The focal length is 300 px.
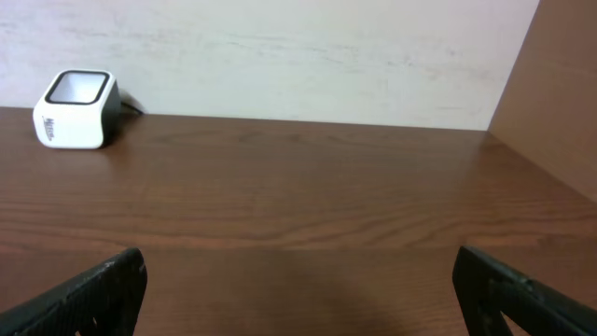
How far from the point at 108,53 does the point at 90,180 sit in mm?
246

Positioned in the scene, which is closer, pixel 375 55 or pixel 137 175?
pixel 137 175

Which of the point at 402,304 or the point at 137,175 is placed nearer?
the point at 402,304

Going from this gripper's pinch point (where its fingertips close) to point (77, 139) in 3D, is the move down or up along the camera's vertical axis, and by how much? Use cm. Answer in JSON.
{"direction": "up", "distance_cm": 7.3}

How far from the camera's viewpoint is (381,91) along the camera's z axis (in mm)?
576

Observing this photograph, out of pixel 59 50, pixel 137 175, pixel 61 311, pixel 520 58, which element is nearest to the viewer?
pixel 61 311

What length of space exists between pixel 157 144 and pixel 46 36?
25.4 cm

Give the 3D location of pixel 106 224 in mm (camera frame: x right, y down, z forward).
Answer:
(-199, 61, 316)

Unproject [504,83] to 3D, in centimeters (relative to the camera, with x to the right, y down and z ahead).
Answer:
(41.0, -16.4, 58.9)

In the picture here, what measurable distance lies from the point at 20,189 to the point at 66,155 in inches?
3.15

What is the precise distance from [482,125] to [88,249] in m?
0.70

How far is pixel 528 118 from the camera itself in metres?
0.54

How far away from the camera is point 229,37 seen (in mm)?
507

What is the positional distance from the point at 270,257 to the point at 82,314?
0.24 meters

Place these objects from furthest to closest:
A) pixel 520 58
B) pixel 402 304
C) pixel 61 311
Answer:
pixel 520 58 → pixel 402 304 → pixel 61 311

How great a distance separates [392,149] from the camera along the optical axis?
0.52 meters

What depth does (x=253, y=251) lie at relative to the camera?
300mm

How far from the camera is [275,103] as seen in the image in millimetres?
569

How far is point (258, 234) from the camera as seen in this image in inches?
12.64

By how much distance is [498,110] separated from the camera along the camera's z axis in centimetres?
60.6

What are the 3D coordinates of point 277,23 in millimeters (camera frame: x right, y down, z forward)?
(-30, -238, 503)

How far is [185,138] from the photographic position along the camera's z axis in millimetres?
493

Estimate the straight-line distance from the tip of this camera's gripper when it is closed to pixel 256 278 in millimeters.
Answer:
194

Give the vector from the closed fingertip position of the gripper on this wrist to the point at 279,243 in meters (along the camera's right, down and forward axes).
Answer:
(-0.017, 0.044, 0.218)

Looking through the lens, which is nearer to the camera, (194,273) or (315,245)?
(194,273)

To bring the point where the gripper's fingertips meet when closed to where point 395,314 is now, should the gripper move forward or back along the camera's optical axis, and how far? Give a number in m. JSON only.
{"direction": "forward", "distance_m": 0.159}

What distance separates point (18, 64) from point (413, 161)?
26.42 inches
